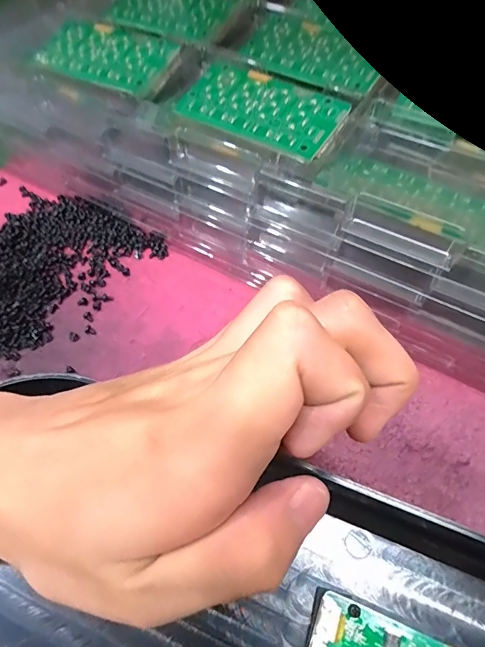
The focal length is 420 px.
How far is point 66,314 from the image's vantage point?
275mm

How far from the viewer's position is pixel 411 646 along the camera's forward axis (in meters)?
0.177

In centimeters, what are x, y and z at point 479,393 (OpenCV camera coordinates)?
(13.3, 3.9, 23.9)

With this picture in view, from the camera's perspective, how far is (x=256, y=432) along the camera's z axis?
0.320 ft

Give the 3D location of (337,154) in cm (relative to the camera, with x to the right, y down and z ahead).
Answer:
(5.2, -9.2, 23.2)

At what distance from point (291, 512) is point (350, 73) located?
0.260 m

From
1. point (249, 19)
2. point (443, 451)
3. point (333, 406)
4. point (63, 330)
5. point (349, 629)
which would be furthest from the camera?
point (249, 19)

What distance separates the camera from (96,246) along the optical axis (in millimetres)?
301

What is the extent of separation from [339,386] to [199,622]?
0.155 metres

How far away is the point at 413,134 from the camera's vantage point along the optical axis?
248 mm

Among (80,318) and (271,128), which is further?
(80,318)

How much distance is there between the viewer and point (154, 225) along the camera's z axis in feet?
1.043

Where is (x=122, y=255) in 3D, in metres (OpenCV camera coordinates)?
(-0.084, -0.048, 0.298)

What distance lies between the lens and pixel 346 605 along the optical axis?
0.604 feet

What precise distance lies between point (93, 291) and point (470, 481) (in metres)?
0.248

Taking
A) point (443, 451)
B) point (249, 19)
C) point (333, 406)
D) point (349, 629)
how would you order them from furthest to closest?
1. point (249, 19)
2. point (443, 451)
3. point (349, 629)
4. point (333, 406)

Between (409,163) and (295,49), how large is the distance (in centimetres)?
11.2

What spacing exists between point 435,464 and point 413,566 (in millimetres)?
51

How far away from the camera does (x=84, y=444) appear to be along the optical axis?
0.389 ft

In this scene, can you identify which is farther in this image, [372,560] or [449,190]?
[449,190]

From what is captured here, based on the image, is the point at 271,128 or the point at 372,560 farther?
the point at 271,128

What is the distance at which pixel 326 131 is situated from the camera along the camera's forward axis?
229 millimetres

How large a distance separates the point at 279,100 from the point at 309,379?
0.671 feet
